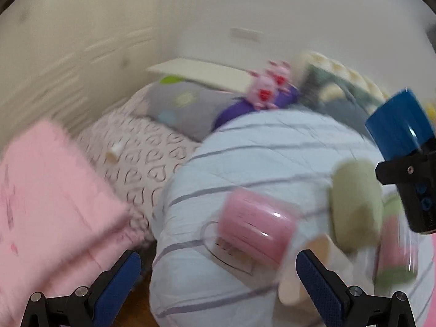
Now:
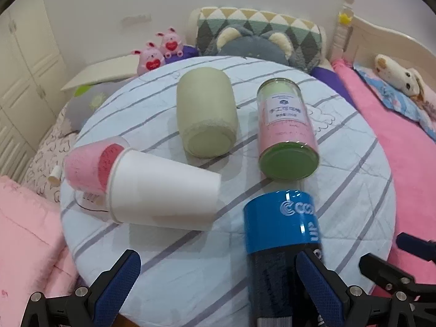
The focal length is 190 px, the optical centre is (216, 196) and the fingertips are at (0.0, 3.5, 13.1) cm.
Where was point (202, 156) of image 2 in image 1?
[345, 246]
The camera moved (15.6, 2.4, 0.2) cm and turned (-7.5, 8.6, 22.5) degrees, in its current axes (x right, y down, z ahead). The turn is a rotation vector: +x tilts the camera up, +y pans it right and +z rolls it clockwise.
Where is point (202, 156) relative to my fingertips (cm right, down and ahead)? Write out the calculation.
In image 1: (345, 246)
Lens distortion: too large to triangulate
Estimated depth ≈ 21.9 cm
Right of the camera ≈ -1.6 cm
Down from the camera ≈ -4.8 cm
From the fingertips = (right, down, depth) − fingertips = (-1.6, -4.8, 21.9) − (0.0, 3.5, 13.1) = (-1.6, -8.3, 8.8) cm
If I closed now, would that point be between the fingertips? no
